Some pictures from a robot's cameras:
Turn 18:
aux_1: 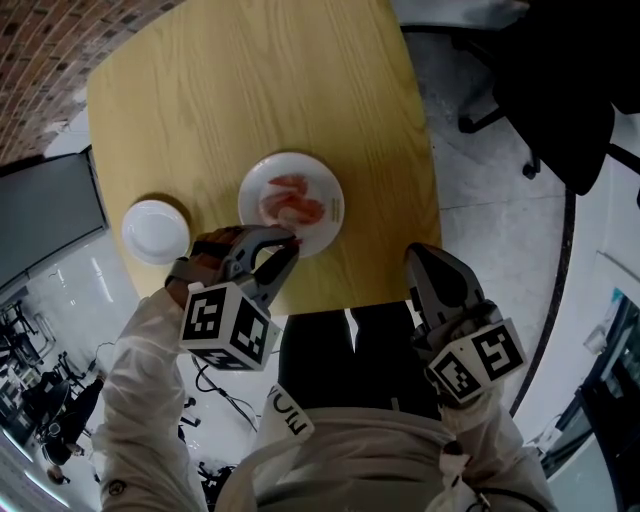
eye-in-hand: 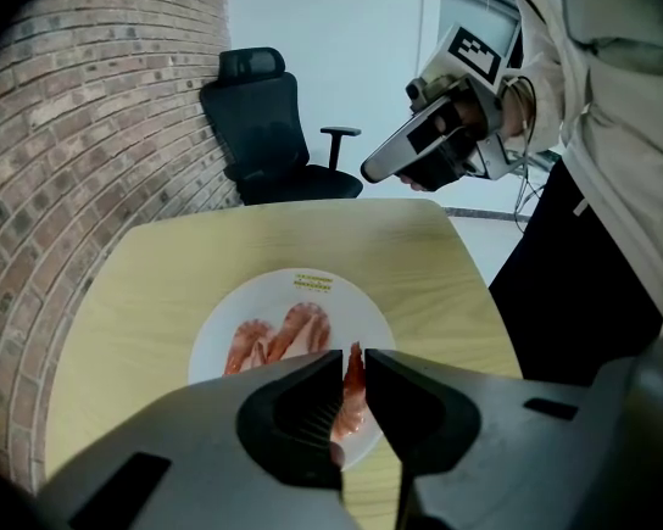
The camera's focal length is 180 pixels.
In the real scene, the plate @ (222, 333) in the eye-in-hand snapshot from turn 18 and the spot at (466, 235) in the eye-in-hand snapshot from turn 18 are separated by 165 cm, point to point.
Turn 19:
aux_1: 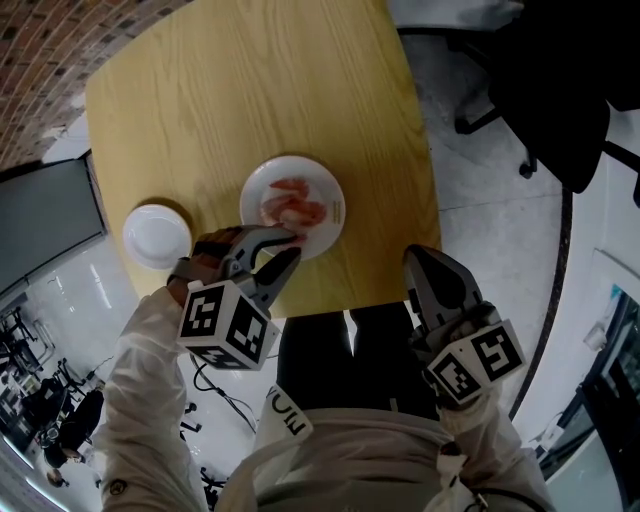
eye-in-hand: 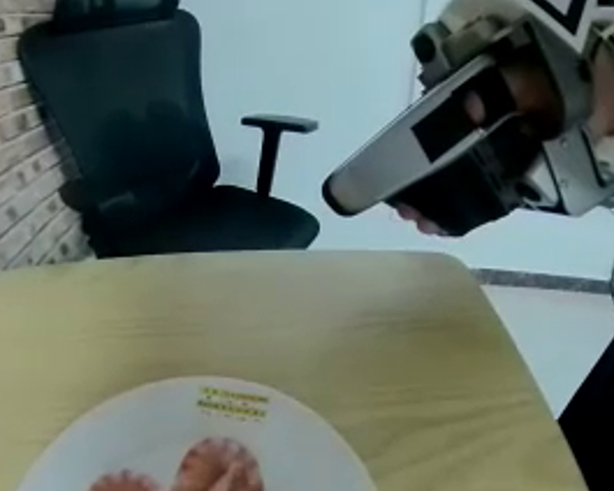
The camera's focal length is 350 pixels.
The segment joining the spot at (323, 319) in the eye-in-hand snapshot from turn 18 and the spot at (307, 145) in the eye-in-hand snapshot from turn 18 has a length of 127 cm.
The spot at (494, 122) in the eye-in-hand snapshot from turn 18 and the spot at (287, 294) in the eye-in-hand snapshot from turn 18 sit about 23 cm from each other.
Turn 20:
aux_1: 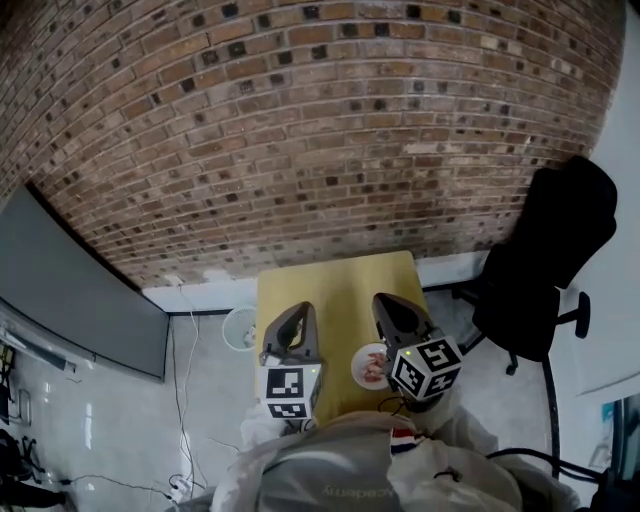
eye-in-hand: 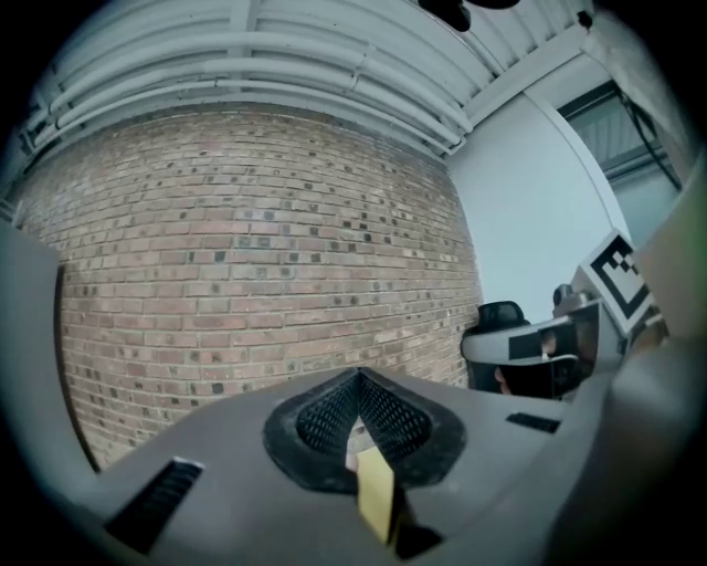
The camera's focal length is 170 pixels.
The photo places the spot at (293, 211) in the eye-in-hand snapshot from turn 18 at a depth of 25 cm.
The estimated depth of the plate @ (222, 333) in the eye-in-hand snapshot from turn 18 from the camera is 14 cm.
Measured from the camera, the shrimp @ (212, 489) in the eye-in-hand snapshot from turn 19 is 11 cm away.
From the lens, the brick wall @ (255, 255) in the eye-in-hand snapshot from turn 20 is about 57 cm away.
